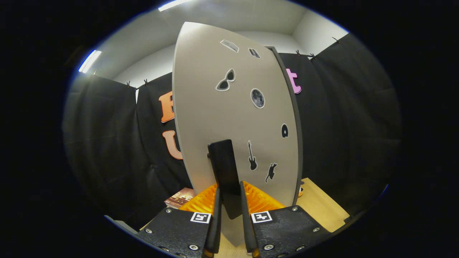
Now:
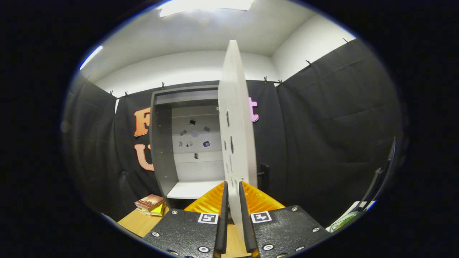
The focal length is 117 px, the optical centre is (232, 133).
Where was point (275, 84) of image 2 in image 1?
[309, 58]
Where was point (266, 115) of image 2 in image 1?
[308, 87]
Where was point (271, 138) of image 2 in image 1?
[317, 112]
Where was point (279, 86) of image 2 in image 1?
[313, 60]
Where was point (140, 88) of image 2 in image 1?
[160, 74]
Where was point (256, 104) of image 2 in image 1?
[296, 75]
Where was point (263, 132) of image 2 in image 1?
[308, 105]
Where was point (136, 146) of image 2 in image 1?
[164, 133]
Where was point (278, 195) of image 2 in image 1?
[322, 177]
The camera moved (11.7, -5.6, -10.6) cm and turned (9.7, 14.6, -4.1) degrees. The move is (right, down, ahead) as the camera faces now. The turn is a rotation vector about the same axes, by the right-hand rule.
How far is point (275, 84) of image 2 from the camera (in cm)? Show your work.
Same point in image 1: (309, 58)
Lens distortion: too large to triangulate
Estimated depth ≈ 115.3 cm
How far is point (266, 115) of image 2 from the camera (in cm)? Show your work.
Same point in image 1: (308, 87)
Lens distortion: too large to triangulate
Estimated depth ≈ 105.2 cm
